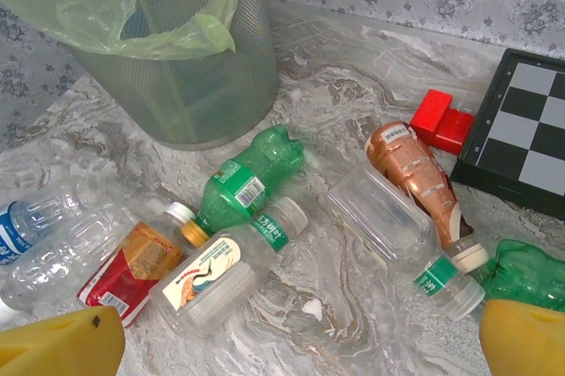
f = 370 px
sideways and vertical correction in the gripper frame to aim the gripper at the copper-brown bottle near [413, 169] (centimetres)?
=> 11.3 centimetres to the right / 6.8 centimetres down
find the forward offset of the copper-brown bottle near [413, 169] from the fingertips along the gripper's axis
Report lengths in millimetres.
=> approximately 258 millimetres
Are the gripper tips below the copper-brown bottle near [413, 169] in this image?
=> yes
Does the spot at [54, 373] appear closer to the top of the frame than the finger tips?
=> no
